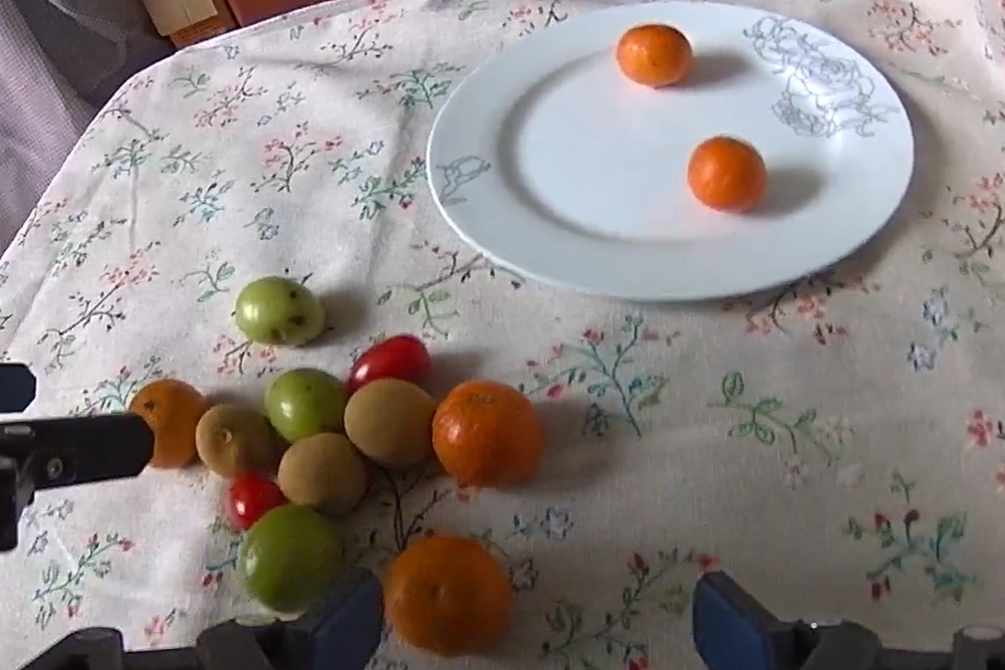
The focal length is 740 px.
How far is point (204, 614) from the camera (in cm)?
21.8
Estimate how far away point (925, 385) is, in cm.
21.1
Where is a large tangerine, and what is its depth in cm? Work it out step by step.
Pixel: (486, 430)
Opposite edges: (430, 434), (544, 434)
Size in pixels = 544 - 430 = 114 px
True size ≈ 3.3 cm
Distance = focal length × true size / size in pixels = 740 × 3.3 / 114 = 21.4 cm
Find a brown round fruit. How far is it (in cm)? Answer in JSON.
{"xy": [395, 421], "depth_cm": 22.2}
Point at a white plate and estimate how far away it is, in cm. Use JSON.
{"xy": [545, 238], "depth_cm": 26.8}
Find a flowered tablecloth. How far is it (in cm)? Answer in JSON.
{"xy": [992, 358], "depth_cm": 20.8}
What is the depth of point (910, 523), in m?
0.191
